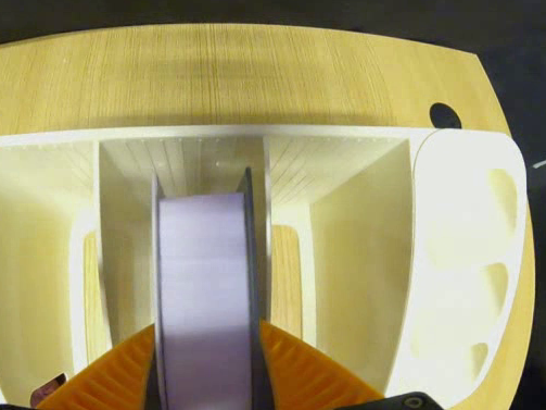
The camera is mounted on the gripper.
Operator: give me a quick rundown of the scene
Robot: A cream-coloured divided holder sits on a light wood surface with a dark area beyond it. Two orange gripper fingers come in from the bottom, either side of a pale lavender, dark-sided block over the middle compartment. The holder's right end has a rounded panel with a few recesses.
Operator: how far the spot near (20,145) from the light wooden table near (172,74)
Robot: The spot near (20,145) and the light wooden table near (172,74) sit about 10.3 inches from each other.
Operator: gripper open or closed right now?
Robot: It looks closed on an object, with the orange fingers on either side of it.
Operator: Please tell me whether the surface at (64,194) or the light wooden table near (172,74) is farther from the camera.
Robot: Between the surface at (64,194) and the light wooden table near (172,74), the greater distance from the camera belongs to the light wooden table near (172,74).
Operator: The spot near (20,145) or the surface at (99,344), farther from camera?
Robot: Ranking the spot near (20,145) and the surface at (99,344) by depth, the farther comes out as the surface at (99,344).
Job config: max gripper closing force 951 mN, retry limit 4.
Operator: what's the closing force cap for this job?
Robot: 951 mN
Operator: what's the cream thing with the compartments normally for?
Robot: It's normally used to store and sort small items in separate compartments.
